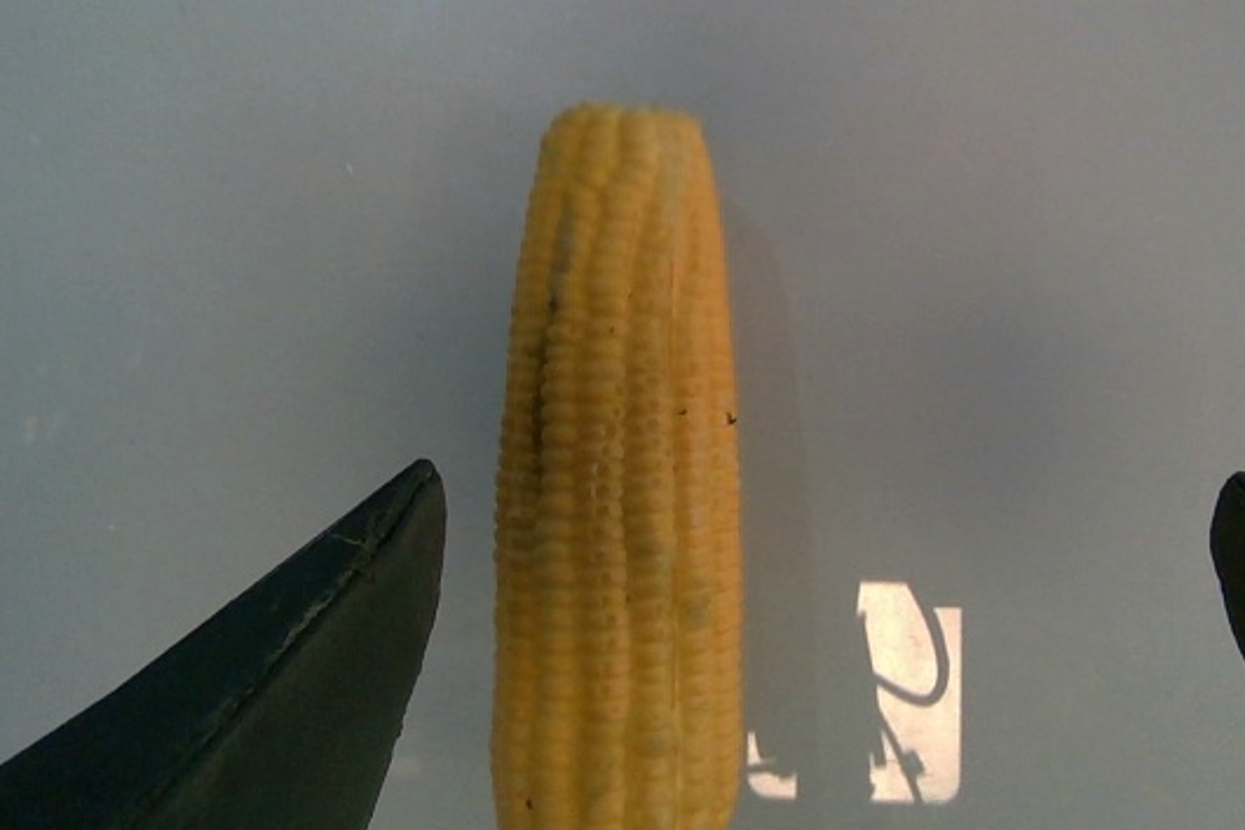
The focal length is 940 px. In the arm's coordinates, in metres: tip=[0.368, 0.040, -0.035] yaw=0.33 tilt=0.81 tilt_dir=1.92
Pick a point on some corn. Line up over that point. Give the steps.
Corn: at (615, 516)
Going straight down, the gripper lands at: (789, 538)
Error right in the image ≈ -0.034 m
Error up in the image ≈ 0.001 m
Image right, in the arm's axes = (cos(yaw), sin(yaw)) = (cos(0.33), sin(0.33)) = (0.946, 0.324)
Image up, in the arm's axes = (-sin(yaw), cos(yaw)) = (-0.324, 0.946)
Move = error right × image right + error up × image up = -0.034 × (0.946, 0.324) + 0.001 × (-0.324, 0.946) = (-0.032, -0.010) m
Target = tip + move = (0.368, 0.040) + (-0.032, -0.010) = (0.336, 0.030) m
Distance to move = √((-0.032)² + (-0.010)²) = 0.034 m
Already lined up (within 0.02 m)? 0.034 ≥ 0.02, so no
